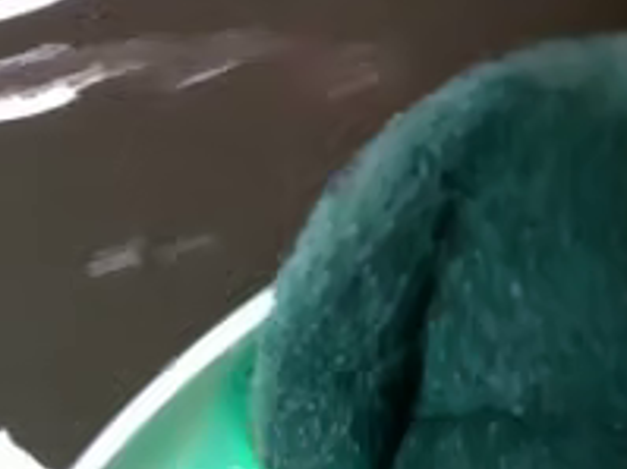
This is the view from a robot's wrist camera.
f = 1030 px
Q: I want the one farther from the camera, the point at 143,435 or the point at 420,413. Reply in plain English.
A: the point at 143,435
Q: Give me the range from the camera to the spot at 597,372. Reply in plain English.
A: Close to 6.8 centimeters.
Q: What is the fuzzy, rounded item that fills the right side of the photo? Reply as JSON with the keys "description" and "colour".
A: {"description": "soft, fuzzy, fabric-like item", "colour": "dark green"}
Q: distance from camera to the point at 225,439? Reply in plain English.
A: Maybe 10.7 centimeters.
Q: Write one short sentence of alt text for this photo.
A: A blurry close-up of a fuzzy dark green item beside a bright green, white-rimmed object on a shiny dark brown surface.
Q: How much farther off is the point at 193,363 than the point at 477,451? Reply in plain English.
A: 3.6 centimeters, approximately.
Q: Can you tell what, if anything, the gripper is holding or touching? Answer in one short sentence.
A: No gripper fingers can be clearly made out, so it's not possible to tell whether anything is being held or touched.
